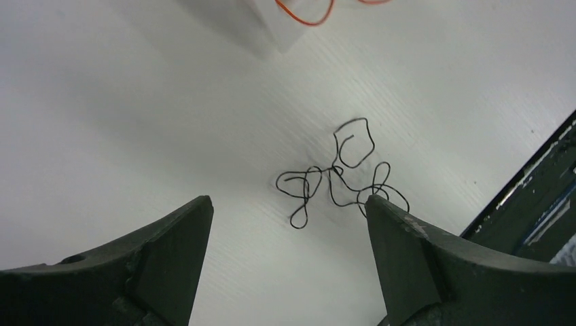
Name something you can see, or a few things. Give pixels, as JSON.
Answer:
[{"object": "loose black cable", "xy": [336, 178]}]

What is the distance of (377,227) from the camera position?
13.1cm

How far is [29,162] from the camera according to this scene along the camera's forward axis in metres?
0.22

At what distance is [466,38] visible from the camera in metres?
0.26

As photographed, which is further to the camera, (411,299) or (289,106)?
(289,106)

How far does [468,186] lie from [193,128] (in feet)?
0.91

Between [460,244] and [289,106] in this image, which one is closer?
[460,244]

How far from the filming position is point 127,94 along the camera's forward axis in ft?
0.73

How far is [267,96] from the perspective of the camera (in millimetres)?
242

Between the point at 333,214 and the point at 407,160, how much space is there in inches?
3.46

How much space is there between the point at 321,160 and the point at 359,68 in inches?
3.40

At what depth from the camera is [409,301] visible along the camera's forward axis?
0.10m

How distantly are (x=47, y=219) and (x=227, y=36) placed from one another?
203 millimetres

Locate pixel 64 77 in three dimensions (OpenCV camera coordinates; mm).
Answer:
(-166, -63, 211)

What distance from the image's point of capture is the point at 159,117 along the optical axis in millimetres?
230

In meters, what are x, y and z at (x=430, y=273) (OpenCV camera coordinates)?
(0.039, 0.031, 0.081)

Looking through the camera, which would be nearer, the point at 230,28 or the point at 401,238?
the point at 401,238

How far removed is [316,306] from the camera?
30.2 cm
